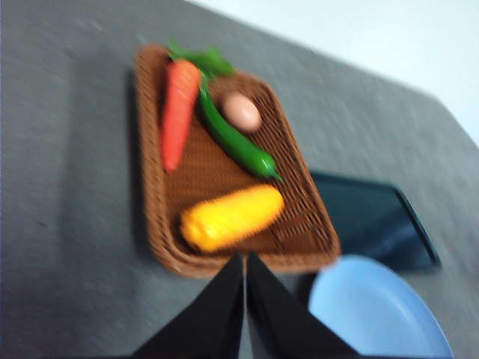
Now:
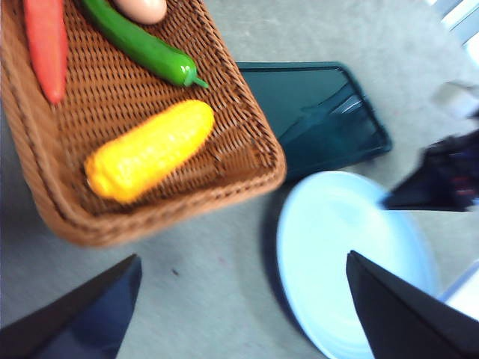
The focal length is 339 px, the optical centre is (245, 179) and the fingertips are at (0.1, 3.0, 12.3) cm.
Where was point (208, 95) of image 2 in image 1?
[281, 187]
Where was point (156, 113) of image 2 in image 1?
[240, 190]
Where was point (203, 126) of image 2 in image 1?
[274, 207]
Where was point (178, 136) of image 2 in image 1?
[255, 209]
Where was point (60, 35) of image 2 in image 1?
[185, 127]
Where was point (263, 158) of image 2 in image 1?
[320, 242]
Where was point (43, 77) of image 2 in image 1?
[166, 152]
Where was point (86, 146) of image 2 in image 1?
[182, 205]
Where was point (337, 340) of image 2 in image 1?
out of view
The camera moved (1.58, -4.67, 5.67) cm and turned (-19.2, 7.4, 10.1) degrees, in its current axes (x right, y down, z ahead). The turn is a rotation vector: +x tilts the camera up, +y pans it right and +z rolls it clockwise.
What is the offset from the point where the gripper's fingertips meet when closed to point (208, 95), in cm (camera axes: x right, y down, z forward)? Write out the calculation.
Same point in image 1: (281, 187)
Lens distortion: small
With the camera's turn undone = (281, 187) rotated by (19.2, -7.4, -10.1) degrees = (228, 68)
Shift in y = 68 - 95 = -27 px
Pixels from centre = 68 - 179 = -111 px
Depth = (focal length × move down - pixels from centre × move ahead) / shift = (339 × (-4.67) - (-111) × 5.67) / (-27) = (-1583.13 - (-629.37)) / (-27) = -953.76 / (-27) = 35.3 cm
Right of the camera = (x - centre x) × depth / focal length = (208 - 245) × 35.3 / 339 = -3.9 cm
Down from the camera = (y - centre y) × depth / focal length = (95 - 179) × 35.3 / 339 = -8.7 cm
From the fingertips = (right, down, depth) - fingertips = (-3.9, -8.7, 35.3) - (0.1, 3.0, 12.3) = (-4.0, -11.7, 23.0) cm
Between the fingers? no
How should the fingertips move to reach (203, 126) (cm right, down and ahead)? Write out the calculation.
Same point in image 1: (274, 207)
Lens distortion: small
With the camera's turn undone = (274, 207) rotated by (19.2, -7.4, -10.1) degrees = (224, 90)
Shift in y = 90 - 126 = -36 px
Pixels from centre = 90 - 179 = -89 px
Depth = (focal length × move down - pixels from centre × move ahead) / shift = (339 × (-4.67) - (-89) × 5.67) / (-36) = (-1583.13 - (-504.63)) / (-36) = -1078.5 / (-36) = 30.0 cm
Right of the camera = (x - centre x) × depth / focal length = (203 - 245) × 30.0 / 339 = -3.7 cm
Down from the camera = (y - centre y) × depth / focal length = (126 - 179) × 30.0 / 339 = -4.7 cm
From the fingertips = (right, down, depth) - fingertips = (-3.7, -4.7, 30.0) - (0.1, 3.0, 12.3) = (-3.8, -7.7, 17.7) cm
Between the fingers? no
